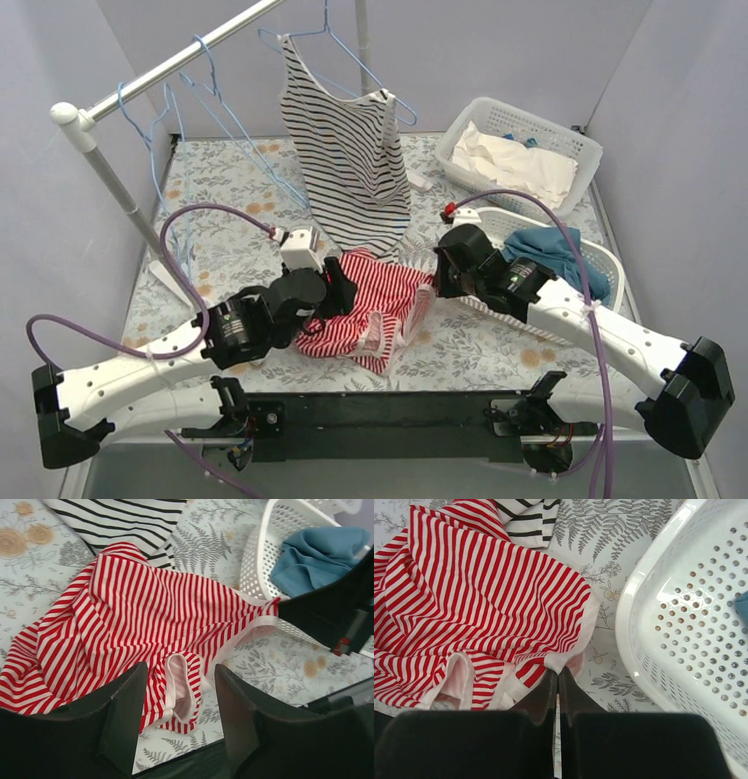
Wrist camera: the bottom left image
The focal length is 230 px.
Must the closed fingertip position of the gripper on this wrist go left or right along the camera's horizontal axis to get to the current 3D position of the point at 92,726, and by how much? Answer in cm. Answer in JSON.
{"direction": "left", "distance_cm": 2.2}

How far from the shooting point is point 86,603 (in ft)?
0.879

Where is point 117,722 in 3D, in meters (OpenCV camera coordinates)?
(-0.023, 0.030, 0.083)

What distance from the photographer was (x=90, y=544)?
0.331 meters

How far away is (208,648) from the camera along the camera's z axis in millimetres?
321

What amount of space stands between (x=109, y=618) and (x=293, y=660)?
370 millimetres

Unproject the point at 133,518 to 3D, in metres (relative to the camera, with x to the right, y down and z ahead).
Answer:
(-0.076, -0.192, 0.355)

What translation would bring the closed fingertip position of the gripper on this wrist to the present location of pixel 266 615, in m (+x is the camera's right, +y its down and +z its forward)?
(0.099, -0.047, 0.116)

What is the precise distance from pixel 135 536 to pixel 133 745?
316mm

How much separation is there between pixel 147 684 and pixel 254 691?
0.204 meters

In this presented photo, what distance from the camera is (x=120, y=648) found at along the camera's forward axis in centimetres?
28.4

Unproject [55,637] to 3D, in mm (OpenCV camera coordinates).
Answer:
(-142, -5, 253)

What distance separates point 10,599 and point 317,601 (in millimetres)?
361

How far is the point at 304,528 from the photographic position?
0.454 meters

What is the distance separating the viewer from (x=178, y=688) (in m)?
0.304

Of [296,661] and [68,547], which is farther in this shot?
[296,661]

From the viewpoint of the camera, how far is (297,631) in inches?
16.60

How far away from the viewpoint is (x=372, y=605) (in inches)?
7.73

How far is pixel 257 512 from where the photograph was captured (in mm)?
486

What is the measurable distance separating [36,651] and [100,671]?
74 mm

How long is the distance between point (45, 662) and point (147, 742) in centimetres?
17.6

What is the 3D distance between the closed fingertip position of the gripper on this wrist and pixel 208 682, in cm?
19.0

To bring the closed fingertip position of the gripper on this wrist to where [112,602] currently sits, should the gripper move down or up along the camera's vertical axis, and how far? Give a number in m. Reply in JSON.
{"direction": "up", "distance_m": 0.066}

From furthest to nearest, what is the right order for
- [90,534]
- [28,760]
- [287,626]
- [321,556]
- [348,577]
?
1. [321,556]
2. [287,626]
3. [90,534]
4. [348,577]
5. [28,760]

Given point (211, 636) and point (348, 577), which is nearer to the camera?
point (348, 577)

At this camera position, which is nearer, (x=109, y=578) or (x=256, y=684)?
(x=109, y=578)

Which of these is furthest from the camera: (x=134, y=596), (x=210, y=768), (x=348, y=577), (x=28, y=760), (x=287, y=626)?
(x=287, y=626)
